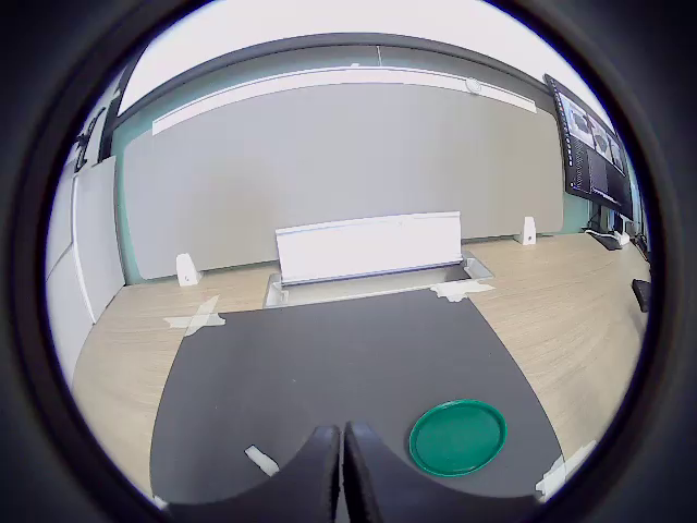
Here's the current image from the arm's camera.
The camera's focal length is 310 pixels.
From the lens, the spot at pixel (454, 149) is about 44.8 cm away.
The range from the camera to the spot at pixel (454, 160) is 45.7 cm.
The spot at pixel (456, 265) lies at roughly 51.7 cm from the camera.
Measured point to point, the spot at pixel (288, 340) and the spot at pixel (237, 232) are 22.9 cm apart.
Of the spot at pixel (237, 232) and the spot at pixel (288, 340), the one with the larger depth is the spot at pixel (237, 232).
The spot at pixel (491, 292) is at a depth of 39.0 cm.
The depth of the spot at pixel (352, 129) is 42.2 cm.
